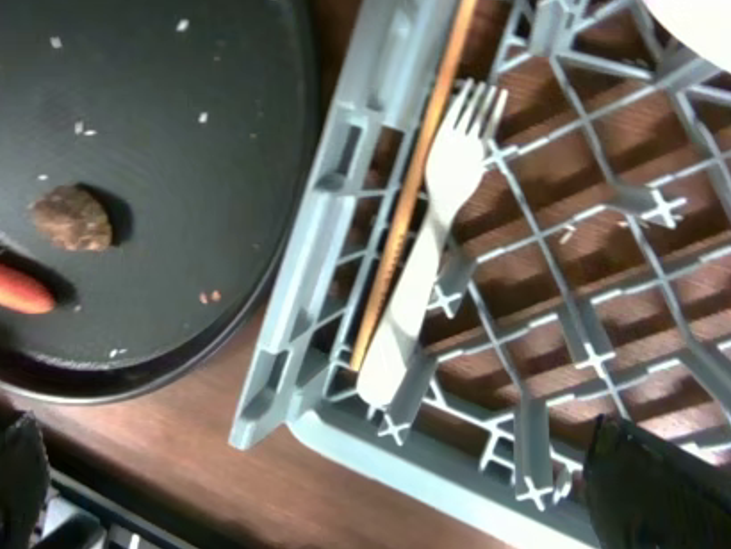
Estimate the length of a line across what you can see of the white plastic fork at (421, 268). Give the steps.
Physical span ≈ 16.1 cm
Endpoints: (376, 405), (483, 83)
Apparent span = √((483 − 376)² + (405 − 83)²) = 339 px
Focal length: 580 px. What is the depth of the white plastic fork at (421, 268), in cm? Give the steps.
Depth = focal length × physical span / apparent span = 580 × 16.1 / 339 = 27.5 cm
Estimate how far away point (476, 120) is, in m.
0.26
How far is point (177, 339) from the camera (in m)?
0.35
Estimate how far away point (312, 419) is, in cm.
29.4
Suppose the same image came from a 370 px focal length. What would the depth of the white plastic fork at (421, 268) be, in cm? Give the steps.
Depth = focal length × physical span / apparent span = 370 × 16.1 / 339 = 17.6 cm
